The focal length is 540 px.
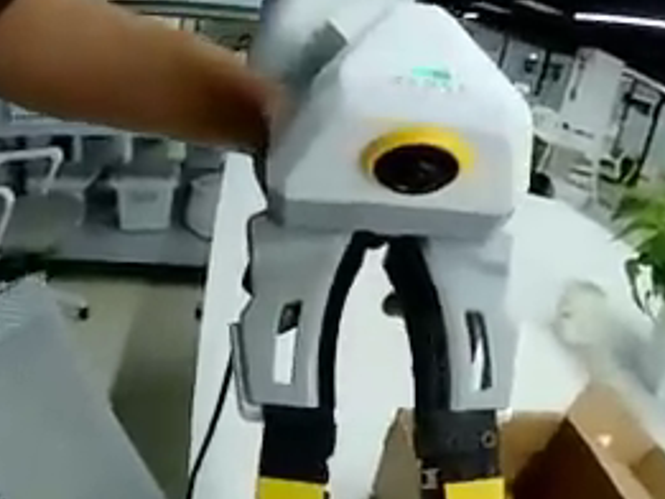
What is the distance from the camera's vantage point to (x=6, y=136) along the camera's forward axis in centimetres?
187.9

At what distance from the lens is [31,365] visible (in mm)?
243

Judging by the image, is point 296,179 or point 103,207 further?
point 103,207

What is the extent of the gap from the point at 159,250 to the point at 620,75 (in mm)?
5431

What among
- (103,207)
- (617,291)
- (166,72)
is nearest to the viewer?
(166,72)

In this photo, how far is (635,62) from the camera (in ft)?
17.172

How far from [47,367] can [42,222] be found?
5.587 ft

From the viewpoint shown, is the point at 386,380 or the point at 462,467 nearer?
the point at 462,467

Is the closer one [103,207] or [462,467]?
[462,467]

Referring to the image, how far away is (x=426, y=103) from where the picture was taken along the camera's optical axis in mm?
127

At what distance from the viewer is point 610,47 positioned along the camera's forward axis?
5367 millimetres

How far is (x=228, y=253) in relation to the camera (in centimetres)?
81.5

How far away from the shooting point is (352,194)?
6.12 inches

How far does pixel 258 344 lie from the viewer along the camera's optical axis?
16.4 cm

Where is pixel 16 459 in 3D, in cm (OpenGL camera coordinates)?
(-15.5, -9.1, -21.3)

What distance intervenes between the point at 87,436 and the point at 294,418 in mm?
181

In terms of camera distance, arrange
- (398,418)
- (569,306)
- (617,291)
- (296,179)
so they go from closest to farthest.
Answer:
(296,179) < (398,418) < (569,306) < (617,291)

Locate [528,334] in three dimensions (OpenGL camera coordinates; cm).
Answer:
(28.3, -11.7, -73.4)

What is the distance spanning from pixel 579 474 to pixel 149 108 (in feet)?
1.283

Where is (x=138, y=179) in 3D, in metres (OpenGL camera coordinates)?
(-0.881, 0.350, -2.356)

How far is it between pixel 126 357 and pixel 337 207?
188.9 centimetres

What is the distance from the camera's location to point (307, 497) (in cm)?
14.5

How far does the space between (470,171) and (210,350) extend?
470mm
